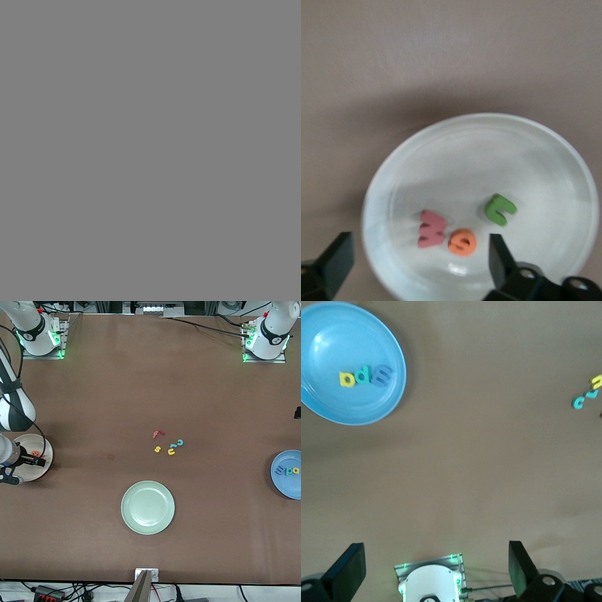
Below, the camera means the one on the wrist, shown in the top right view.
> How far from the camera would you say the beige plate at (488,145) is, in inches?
~8.4 in
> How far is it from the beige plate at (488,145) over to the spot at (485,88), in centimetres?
~4.8 cm
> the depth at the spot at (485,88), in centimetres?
~20.4 cm
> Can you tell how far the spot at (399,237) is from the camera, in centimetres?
~22.5 cm
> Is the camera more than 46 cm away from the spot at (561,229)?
No
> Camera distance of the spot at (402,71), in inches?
~7.7 in
